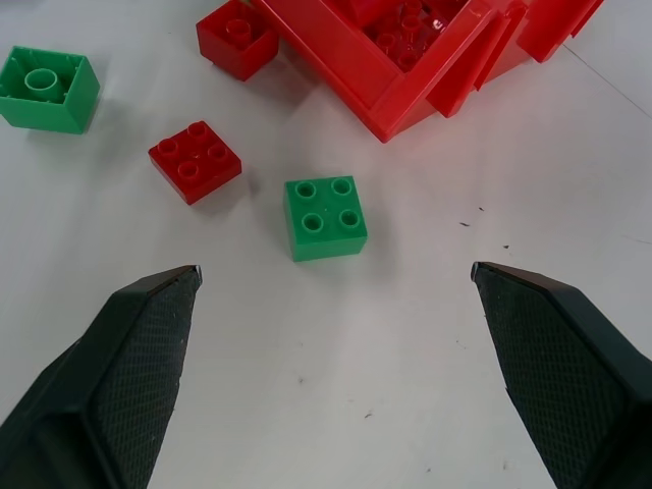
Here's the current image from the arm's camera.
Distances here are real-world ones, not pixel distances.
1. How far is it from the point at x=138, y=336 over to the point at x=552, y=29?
They're about 25.1 centimetres apart.
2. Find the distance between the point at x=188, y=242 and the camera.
18.6 centimetres or so.
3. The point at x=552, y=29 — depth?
Somewhere near 21.5 centimetres.
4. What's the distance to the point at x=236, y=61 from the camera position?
Depth: 21.7 centimetres.
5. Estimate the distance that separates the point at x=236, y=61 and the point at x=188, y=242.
approx 10.4 centimetres
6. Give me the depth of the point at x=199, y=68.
23.3 centimetres, roughly.
